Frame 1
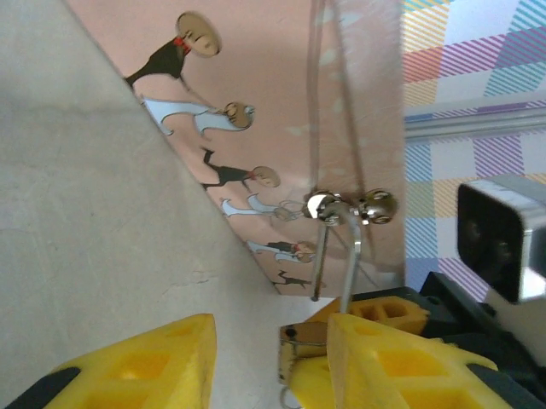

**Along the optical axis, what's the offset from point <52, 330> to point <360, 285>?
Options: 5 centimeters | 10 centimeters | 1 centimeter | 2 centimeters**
10 centimeters

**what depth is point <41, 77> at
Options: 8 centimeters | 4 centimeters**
8 centimeters

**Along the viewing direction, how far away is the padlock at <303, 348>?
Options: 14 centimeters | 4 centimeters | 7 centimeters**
14 centimeters

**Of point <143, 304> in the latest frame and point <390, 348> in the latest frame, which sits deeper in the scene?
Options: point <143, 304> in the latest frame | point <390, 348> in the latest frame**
point <143, 304> in the latest frame

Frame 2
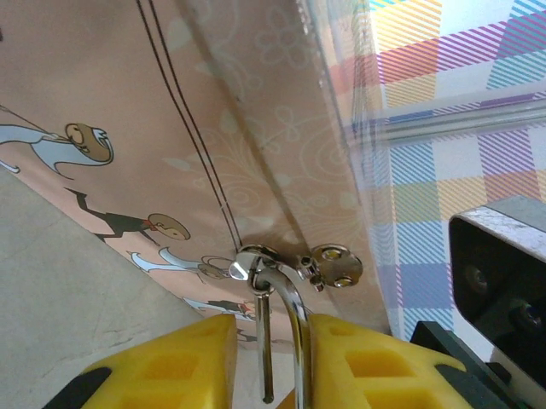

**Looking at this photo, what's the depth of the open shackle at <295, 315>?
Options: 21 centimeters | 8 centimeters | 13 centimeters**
8 centimeters

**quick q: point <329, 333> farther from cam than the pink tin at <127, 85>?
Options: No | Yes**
Yes

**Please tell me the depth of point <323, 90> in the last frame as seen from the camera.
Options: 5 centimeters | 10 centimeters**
5 centimeters

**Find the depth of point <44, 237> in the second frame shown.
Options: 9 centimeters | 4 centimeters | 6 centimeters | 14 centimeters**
9 centimeters

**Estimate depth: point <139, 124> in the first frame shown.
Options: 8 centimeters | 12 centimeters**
12 centimeters

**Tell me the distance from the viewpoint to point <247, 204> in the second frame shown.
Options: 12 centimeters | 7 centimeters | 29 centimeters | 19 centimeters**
7 centimeters

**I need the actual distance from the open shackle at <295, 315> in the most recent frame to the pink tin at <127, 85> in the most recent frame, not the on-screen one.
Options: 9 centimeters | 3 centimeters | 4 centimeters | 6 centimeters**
6 centimeters

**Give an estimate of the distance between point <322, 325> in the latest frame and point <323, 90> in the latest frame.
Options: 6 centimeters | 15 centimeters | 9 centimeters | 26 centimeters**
6 centimeters

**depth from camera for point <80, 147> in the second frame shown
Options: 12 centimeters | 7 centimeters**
7 centimeters

